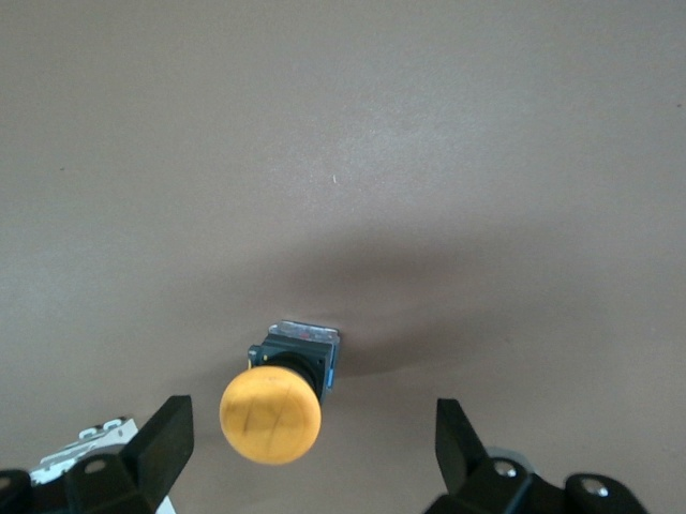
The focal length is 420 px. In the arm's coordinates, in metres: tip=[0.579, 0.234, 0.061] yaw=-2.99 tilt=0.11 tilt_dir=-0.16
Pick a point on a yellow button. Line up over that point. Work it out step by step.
Yellow button: at (269, 413)
Going straight down, the gripper lands at: (318, 409)
Offset right in the image ≈ -0.017 m
Offset up in the image ≈ 0.003 m
Image right, in the arm's axes = (cos(yaw), sin(yaw)) = (cos(-2.99), sin(-2.99)) = (-0.989, -0.151)
Image up, in the arm's axes = (-sin(yaw), cos(yaw)) = (0.151, -0.989)
Move = offset right × image right + offset up × image up = -0.017 × (-0.989, -0.151) + 0.003 × (0.151, -0.989) = (0.017, 0.000) m
Target = tip + move = (0.579, 0.234) + (0.017, 0.000) = (0.596, 0.234) m
Distance to move = √(0.017² + 0.000²) = 0.017 m
Lined up already (within 0.02 m)? 0.017 < 0.02, so yes
